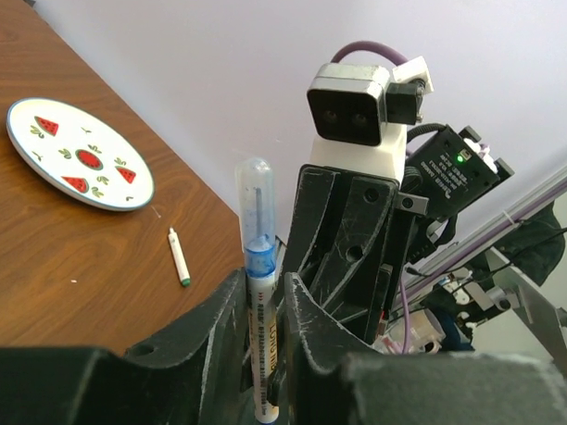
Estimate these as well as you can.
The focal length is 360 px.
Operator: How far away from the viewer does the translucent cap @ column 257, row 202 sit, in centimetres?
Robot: 12.6cm
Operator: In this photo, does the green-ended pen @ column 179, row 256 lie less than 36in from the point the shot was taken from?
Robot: yes
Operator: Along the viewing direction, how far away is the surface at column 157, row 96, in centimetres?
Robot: 81.7cm
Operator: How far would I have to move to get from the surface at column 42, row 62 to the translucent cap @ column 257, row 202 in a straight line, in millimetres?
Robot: 688mm
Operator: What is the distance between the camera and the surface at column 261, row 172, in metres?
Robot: 0.123m
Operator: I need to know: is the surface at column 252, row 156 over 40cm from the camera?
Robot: yes
